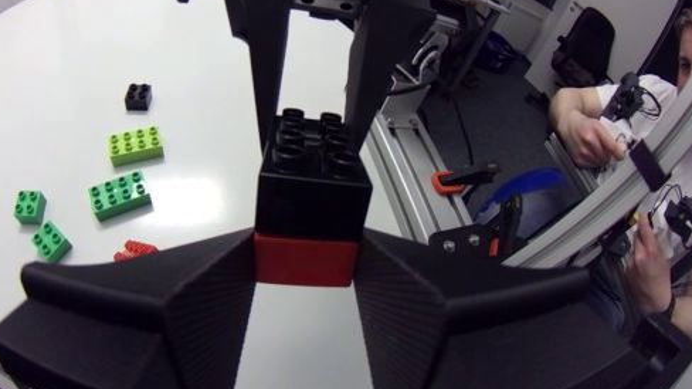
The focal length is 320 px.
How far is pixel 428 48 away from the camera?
0.35 m

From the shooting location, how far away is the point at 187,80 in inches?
15.63

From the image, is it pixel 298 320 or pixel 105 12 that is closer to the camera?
pixel 298 320

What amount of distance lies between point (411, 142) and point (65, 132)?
1.478 feet

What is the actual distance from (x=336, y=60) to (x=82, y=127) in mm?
429

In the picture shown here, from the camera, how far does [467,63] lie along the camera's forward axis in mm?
1717

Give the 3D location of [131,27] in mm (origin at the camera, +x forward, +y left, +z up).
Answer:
(422, 379, 288)

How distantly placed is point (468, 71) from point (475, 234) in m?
2.27

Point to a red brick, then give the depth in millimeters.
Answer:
[307,257], 96 millimeters

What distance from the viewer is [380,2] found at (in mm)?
119

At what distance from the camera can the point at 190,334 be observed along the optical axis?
0.05m

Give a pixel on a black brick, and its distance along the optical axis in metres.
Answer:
[315, 179], 0.085 metres

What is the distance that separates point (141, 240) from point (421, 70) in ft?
1.21

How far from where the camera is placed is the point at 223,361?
0.07 m

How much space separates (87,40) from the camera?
370 millimetres

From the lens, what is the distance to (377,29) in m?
0.12

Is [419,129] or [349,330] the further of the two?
[419,129]

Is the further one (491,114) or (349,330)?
(491,114)

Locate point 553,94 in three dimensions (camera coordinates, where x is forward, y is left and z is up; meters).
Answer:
(2.556, -2.063, 0.862)
